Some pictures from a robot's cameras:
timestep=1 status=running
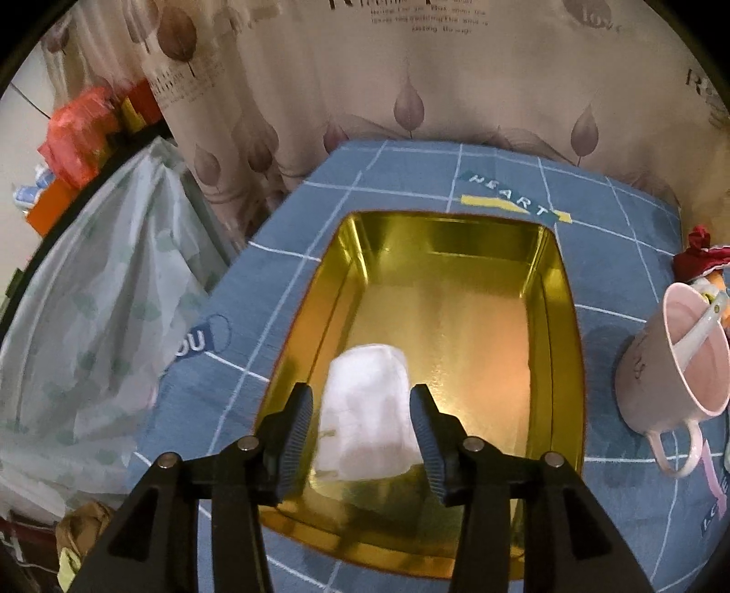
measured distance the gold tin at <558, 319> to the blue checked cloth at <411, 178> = 257 millimetres
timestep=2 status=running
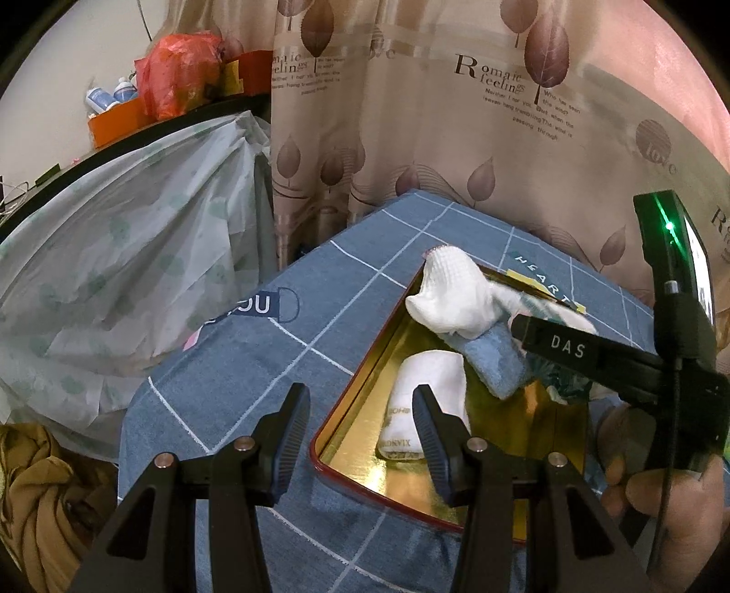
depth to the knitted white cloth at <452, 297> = 210 millimetres
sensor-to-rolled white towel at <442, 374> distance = 184 millimetres
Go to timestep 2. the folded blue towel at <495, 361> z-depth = 204 millimetres
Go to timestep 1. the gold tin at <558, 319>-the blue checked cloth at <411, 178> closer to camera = the gold tin
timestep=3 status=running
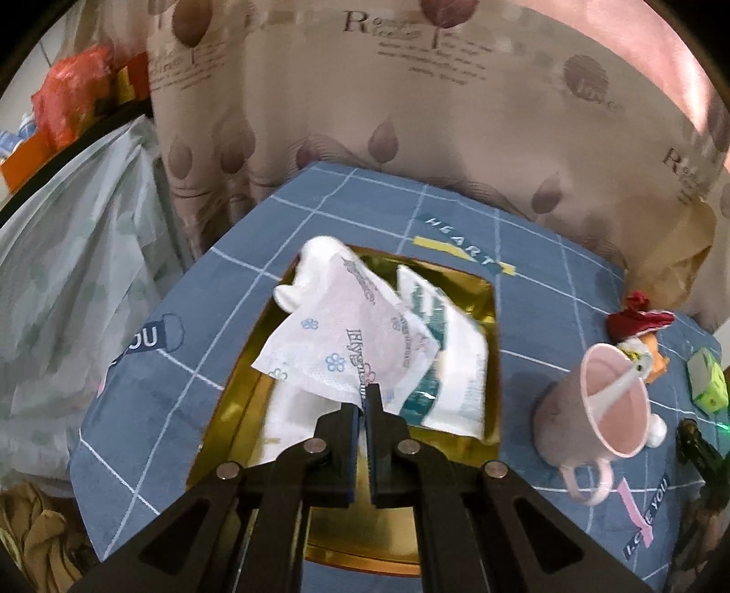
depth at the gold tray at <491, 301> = 222 millimetres
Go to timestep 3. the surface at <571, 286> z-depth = 315 millimetres
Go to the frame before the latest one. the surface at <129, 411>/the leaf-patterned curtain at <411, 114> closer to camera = the surface at <129, 411>
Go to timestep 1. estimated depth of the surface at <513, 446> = 147 millimetres
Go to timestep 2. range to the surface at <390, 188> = 551 millimetres
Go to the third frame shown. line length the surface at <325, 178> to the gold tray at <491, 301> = 330 millimetres
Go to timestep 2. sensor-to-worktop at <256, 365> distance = 224 millimetres
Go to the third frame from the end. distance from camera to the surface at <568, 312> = 141 millimetres
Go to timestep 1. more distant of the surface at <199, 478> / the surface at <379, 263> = the surface at <379, 263>
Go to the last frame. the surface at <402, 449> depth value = 73 millimetres
